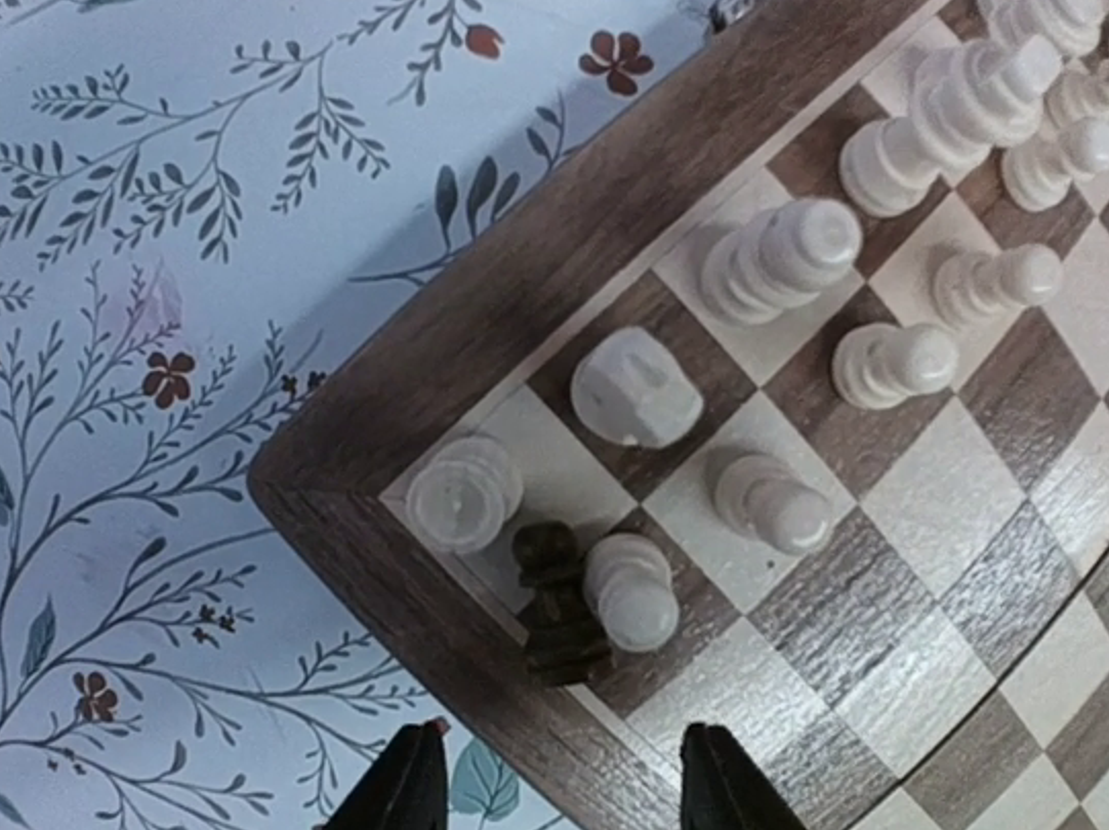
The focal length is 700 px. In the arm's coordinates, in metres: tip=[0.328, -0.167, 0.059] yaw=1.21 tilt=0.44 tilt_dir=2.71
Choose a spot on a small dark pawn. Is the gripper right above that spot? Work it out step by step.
Small dark pawn: at (564, 648)
Going straight down, the gripper lands at: (560, 700)
Error right in the picture ≈ 0.001 m
Error up in the picture ≈ 0.011 m
Picture right, in the arm's axes = (cos(yaw), sin(yaw)) = (cos(1.21), sin(1.21)) = (0.353, 0.936)
Picture up, in the arm's axes = (-sin(yaw), cos(yaw)) = (-0.936, 0.353)
Move = error right * picture right + error up * picture up = 0.001 * (0.353, 0.936) + 0.011 * (-0.936, 0.353) = (-0.010, 0.005) m
Goal = tip + move = (0.328, -0.167) + (-0.010, 0.005) = (0.318, -0.162) m
Length of the move = sqrt((-0.010)^2 + 0.005^2) = 0.011 m
Lined up (within 0.02 m)? 0.011 < 0.02, so yes
